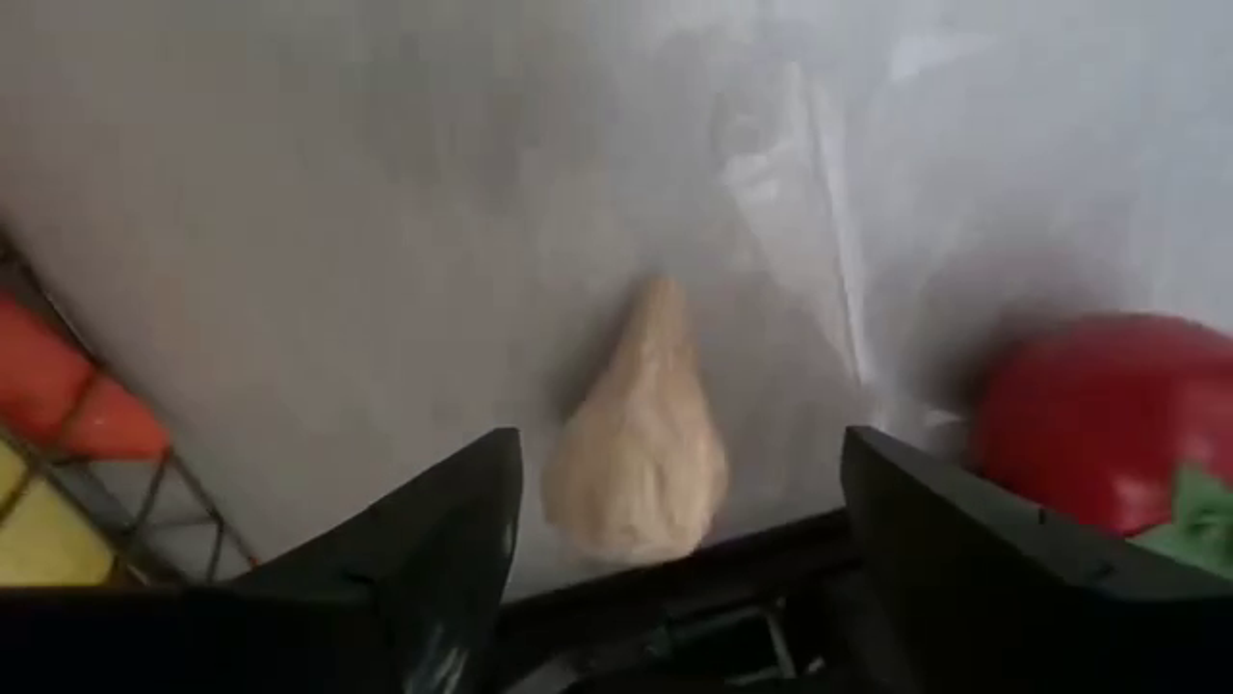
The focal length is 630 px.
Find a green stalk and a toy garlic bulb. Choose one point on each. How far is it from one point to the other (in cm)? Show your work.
Green stalk: pixel (1203, 525), depth ~ 13.8 cm
Toy garlic bulb: pixel (636, 448), depth ~ 14.4 cm
Gap across the image ~ 12.7 cm
Depth gap = 14.4 - 13.8 = 0.6 cm
Distance = sqrt(gap across the image**2 + depth gap**2) = sqrt(12.7**2 + 0.6**2) = 12.7 cm
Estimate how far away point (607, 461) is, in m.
0.144
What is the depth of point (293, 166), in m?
0.136
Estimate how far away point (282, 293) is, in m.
0.153
